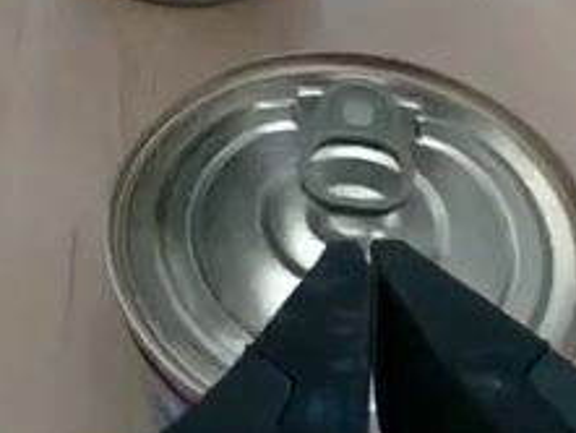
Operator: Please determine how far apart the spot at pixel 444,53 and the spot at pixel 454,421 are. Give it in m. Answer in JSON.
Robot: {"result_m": 0.20}
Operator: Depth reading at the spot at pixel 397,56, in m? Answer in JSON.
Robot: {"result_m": 0.25}
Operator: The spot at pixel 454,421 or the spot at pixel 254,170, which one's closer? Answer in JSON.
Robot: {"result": "spot at pixel 454,421"}
